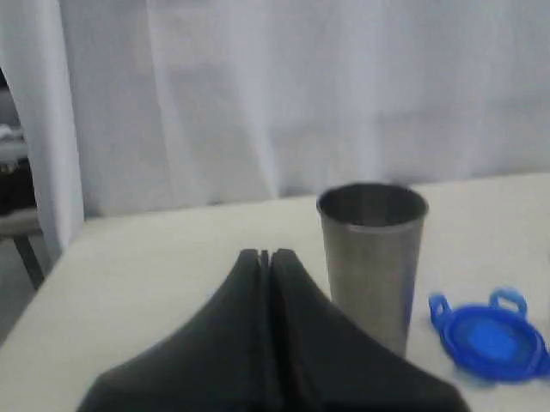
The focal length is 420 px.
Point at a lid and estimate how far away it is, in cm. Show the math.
Location: (491, 341)
Edges: (442, 341), (538, 332)
Span in the image = √((538 − 442)² + (341 − 332)²) = 96 px
Real span ≈ 8.6 cm
Distance from the camera = focal length × real span ÷ span in the image = 420 × 8.6 ÷ 96 = 37.6 cm
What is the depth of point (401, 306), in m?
0.35
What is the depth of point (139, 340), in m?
0.43
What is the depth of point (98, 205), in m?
0.69
